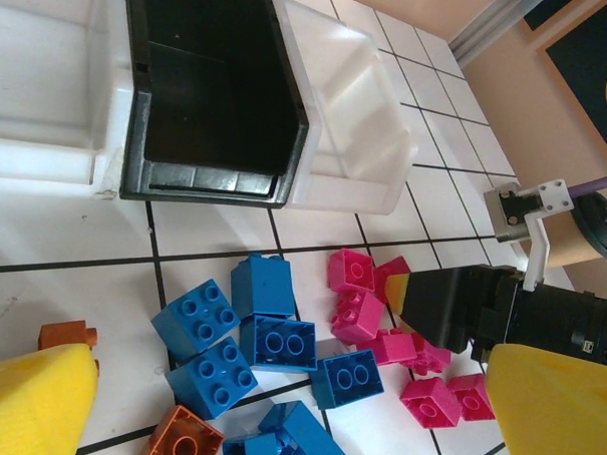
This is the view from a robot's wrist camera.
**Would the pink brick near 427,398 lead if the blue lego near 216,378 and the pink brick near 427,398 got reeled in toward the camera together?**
No.

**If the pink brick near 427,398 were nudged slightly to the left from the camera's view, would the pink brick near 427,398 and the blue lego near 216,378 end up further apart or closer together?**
Closer together.

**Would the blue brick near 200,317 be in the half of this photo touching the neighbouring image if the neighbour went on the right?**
No.

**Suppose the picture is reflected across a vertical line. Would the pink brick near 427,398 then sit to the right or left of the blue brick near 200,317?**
Left.

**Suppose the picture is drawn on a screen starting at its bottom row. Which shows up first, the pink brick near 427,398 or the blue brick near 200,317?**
The pink brick.

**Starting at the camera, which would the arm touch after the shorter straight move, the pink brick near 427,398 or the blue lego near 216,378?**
The blue lego.

